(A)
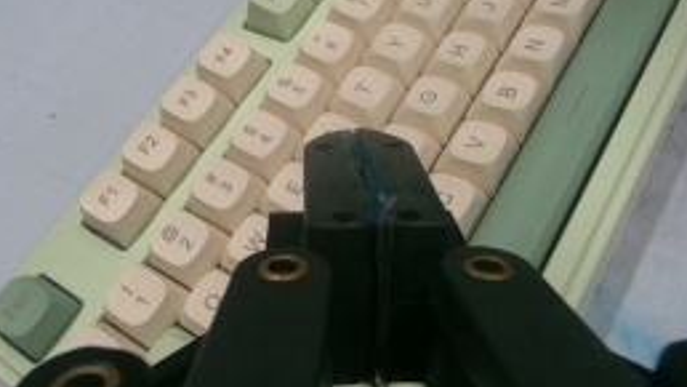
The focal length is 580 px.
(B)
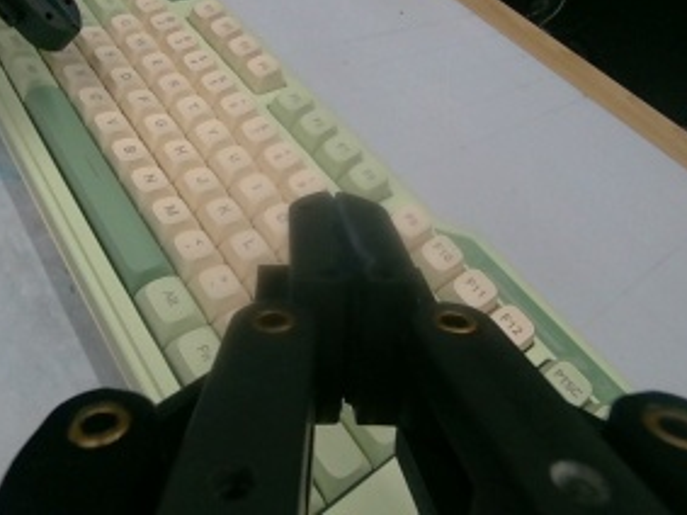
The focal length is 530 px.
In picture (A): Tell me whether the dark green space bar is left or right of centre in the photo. right
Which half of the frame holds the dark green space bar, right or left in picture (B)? left
